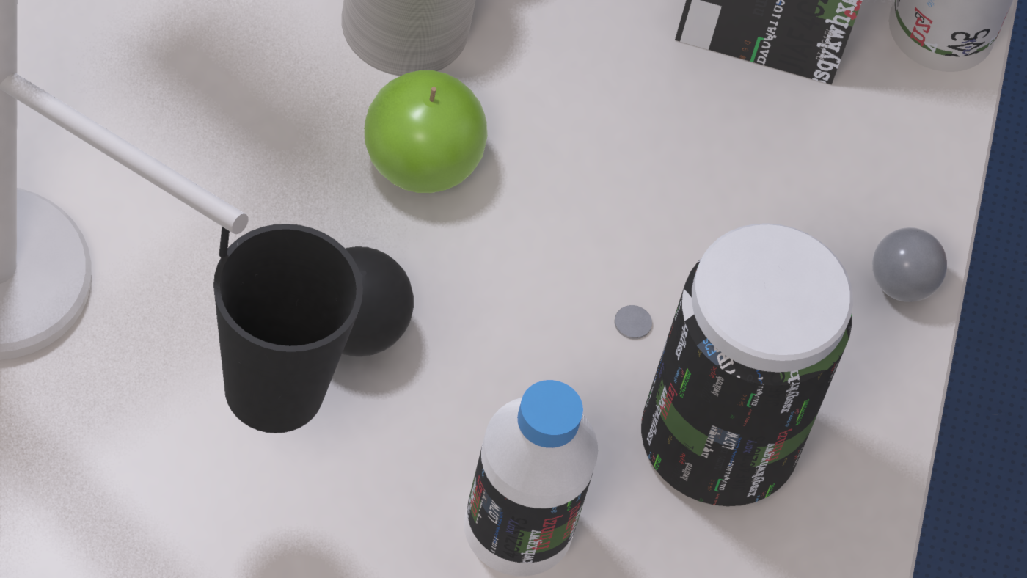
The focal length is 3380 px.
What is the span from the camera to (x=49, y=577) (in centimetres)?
166.7

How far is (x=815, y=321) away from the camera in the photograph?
1.62 meters

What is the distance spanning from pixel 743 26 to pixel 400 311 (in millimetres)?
277

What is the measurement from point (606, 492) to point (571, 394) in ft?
0.43

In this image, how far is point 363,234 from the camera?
179.3 centimetres

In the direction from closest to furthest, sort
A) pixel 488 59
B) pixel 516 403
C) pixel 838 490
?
pixel 516 403
pixel 838 490
pixel 488 59

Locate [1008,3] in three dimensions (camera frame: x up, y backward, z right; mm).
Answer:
(157, -1858, 272)

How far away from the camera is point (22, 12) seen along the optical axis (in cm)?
183.9

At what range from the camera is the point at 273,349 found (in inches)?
59.68

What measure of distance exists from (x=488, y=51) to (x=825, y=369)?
333 millimetres

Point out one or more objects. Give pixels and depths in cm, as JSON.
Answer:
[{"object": "ball", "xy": [909, 264], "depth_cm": 178.3}, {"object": "bottle", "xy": [531, 480], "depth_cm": 162.2}]

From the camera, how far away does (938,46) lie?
1.88 m

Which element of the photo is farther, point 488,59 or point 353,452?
point 488,59

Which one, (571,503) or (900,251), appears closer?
(571,503)

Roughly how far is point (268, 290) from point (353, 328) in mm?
134

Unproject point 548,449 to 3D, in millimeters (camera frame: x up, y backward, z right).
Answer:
(-77, -1614, 17)

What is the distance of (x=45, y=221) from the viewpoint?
1.76 meters

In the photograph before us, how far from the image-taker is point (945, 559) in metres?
2.75
